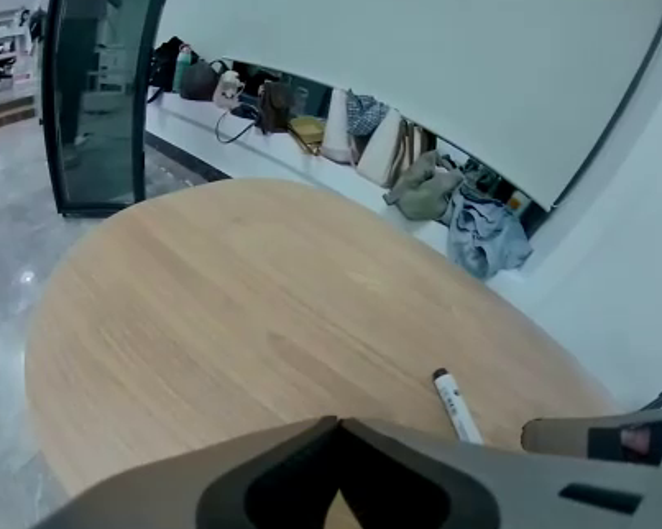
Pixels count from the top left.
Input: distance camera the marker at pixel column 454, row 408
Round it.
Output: 16 centimeters
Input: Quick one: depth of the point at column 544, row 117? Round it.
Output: 64 centimeters
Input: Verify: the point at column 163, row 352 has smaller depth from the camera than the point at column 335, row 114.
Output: Yes
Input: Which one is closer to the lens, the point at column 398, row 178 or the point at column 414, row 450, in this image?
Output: The point at column 414, row 450
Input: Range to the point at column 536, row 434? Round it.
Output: 10 centimeters
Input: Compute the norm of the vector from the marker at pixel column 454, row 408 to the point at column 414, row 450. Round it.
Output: 13 centimeters
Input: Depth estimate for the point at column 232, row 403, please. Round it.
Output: 13 centimeters
